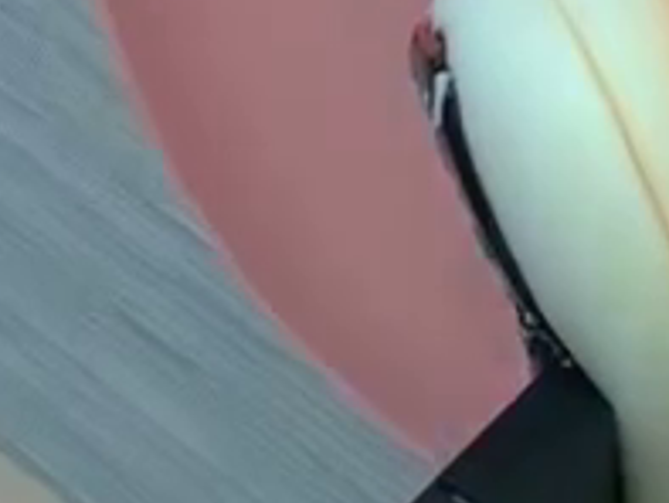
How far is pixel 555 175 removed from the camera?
8.8cm

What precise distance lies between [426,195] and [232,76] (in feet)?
0.126

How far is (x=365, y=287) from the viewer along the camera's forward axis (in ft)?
0.643

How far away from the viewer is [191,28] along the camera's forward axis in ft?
0.637

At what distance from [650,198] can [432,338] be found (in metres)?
0.112

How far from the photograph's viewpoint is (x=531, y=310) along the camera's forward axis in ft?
0.308

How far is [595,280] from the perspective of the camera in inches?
3.39

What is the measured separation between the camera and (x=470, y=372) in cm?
19.2

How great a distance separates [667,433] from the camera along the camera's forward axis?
8.5 cm

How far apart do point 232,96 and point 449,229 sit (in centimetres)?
4.3

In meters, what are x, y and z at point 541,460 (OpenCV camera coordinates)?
(0.015, 0.015, 0.078)

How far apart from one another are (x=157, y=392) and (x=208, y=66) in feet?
0.322

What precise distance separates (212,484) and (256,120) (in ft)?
0.356

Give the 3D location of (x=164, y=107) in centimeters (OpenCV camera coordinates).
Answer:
(-2.7, -2.5, 19.7)

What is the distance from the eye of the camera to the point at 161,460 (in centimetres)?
27.9

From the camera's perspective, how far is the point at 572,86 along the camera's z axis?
0.087 m

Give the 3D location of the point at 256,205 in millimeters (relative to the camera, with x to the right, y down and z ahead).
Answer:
(-12, -8, 199)

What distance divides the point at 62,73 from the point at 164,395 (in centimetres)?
7.6
